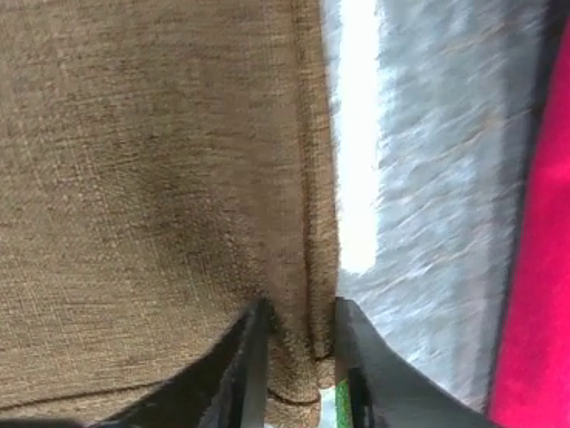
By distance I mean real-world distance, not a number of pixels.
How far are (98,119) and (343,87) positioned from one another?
0.055 m

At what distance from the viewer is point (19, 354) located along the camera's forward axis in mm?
155

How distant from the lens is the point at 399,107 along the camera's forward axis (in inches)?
5.61

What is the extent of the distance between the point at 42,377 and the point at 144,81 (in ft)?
0.273

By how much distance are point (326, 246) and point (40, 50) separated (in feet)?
0.251

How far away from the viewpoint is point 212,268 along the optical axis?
0.493ft

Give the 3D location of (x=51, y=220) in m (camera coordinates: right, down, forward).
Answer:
(-0.054, 0.002, 0.141)

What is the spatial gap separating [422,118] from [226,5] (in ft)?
0.173

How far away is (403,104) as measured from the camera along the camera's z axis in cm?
14.3

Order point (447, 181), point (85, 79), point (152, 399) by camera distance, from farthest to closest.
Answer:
point (447, 181), point (85, 79), point (152, 399)

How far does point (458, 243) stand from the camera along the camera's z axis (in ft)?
0.530

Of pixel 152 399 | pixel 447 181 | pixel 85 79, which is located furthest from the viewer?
pixel 447 181

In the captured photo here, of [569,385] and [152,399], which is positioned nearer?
[152,399]

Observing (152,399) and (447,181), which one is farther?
(447,181)

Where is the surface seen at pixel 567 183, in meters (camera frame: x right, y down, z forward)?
(0.064, -0.007, 0.135)

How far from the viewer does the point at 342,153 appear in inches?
5.72

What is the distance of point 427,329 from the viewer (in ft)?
0.566

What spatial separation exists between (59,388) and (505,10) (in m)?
0.145

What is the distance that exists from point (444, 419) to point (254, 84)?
8.0 cm

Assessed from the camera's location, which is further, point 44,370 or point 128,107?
point 44,370

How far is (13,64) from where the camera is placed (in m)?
0.126

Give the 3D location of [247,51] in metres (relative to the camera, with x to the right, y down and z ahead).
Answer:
(-0.008, -0.034, 0.128)

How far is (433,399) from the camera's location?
8.8 cm
